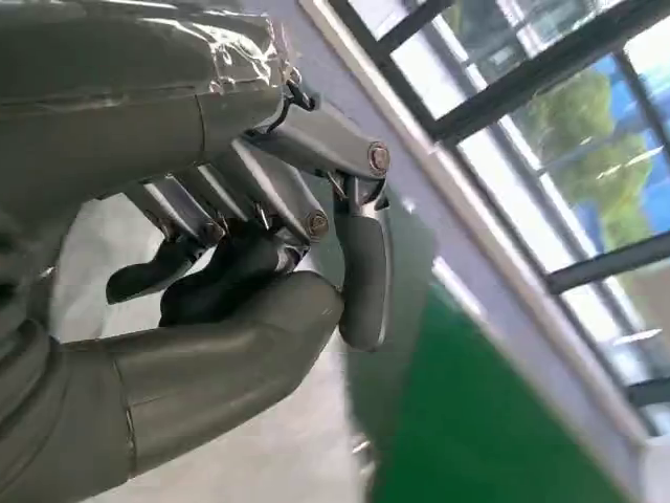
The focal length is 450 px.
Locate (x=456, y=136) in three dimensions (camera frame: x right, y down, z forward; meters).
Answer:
(0.708, -0.665, 2.585)

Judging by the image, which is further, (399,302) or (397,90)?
(397,90)

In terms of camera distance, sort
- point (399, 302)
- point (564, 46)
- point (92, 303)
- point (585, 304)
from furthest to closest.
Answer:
point (585, 304), point (564, 46), point (399, 302), point (92, 303)

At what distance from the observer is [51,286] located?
242 mm

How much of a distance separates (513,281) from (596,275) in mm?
565

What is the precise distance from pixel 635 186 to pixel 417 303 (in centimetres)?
258.3

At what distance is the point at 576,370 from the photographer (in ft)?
9.593

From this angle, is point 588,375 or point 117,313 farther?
point 588,375

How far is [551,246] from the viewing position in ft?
9.554

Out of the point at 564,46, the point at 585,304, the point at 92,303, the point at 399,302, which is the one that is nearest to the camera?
the point at 92,303

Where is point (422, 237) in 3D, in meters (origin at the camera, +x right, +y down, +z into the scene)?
(0.138, -0.022, 0.705)

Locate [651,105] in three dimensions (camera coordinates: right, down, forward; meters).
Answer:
(1.666, -0.769, 2.303)

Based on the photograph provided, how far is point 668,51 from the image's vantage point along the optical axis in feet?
7.054

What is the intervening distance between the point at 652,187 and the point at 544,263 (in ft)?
2.500

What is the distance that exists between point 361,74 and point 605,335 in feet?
7.966

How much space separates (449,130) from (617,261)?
1346 mm

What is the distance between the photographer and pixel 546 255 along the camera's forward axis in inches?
115.77

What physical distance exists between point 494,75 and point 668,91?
86.9 cm

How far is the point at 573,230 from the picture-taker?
2.837 metres

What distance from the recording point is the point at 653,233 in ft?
8.619

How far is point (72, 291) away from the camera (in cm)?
24.9

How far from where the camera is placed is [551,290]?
9.668 ft

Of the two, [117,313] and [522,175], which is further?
[522,175]
